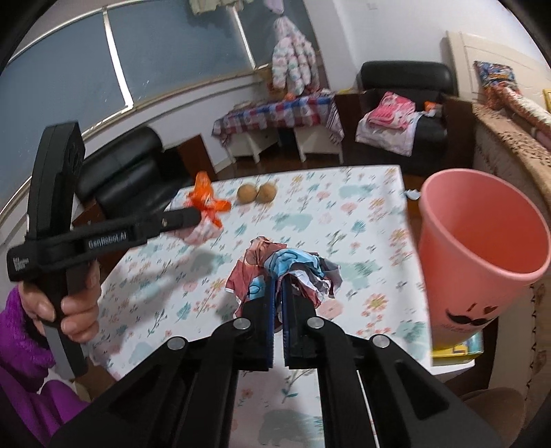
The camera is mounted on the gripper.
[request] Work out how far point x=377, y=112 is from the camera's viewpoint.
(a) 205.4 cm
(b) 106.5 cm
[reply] (b) 106.5 cm
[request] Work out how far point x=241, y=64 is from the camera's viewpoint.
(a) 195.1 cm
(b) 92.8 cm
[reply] (a) 195.1 cm
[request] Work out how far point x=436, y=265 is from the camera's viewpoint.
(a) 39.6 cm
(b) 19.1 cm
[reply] (b) 19.1 cm
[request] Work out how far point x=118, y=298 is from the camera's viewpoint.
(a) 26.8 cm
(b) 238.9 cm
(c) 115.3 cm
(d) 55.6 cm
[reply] (a) 26.8 cm
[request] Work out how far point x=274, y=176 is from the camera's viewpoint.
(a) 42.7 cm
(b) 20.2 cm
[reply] (a) 42.7 cm
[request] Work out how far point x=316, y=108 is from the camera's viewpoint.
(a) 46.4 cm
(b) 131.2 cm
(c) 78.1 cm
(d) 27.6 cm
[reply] (b) 131.2 cm
